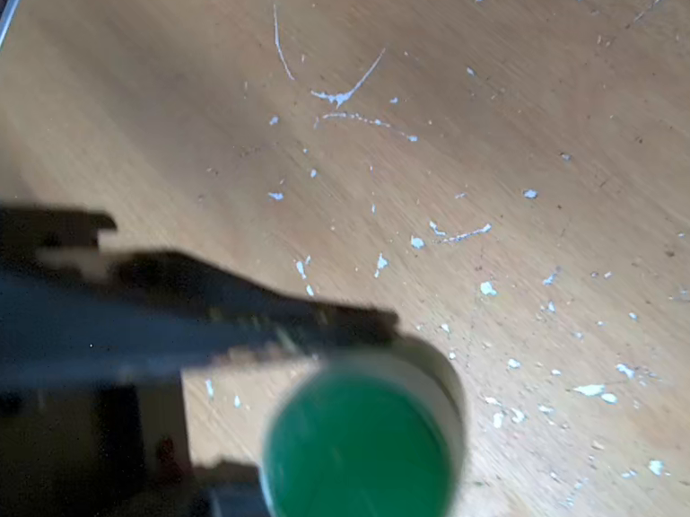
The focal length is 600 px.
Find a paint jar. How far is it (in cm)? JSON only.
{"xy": [368, 431], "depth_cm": 8.9}
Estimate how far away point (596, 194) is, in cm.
30.4
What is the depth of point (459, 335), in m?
0.337
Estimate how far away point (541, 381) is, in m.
0.317
